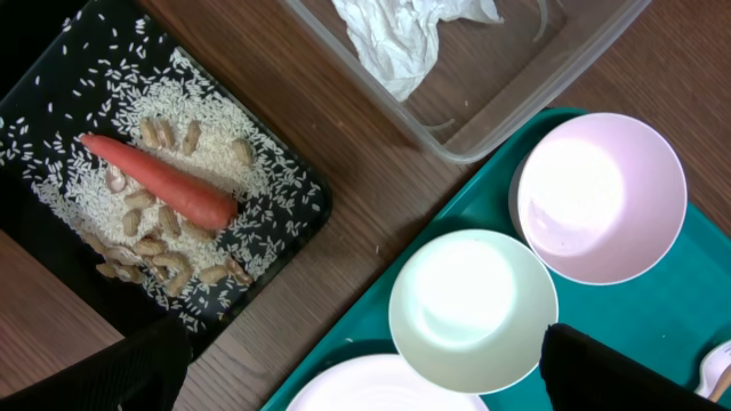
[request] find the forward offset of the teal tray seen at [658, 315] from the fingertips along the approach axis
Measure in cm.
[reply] ~16.5 centimetres.
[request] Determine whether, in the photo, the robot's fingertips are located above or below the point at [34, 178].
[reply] Below.
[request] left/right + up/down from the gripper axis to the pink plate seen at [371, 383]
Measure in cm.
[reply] Right: 0.5 centimetres / down: 19.4 centimetres.
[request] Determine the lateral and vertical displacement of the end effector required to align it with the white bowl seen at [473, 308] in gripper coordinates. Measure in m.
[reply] Right: 0.086 metres / down: 0.132 metres.
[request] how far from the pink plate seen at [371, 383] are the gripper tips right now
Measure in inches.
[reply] ~9.4 inches.
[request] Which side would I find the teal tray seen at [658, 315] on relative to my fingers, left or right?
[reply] Right.
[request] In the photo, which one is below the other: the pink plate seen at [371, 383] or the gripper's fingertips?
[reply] The pink plate seen at [371, 383].
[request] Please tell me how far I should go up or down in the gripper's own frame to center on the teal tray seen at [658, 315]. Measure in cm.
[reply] Down: 14.5 centimetres.
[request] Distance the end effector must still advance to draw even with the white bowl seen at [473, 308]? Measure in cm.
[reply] ~16.0 centimetres.
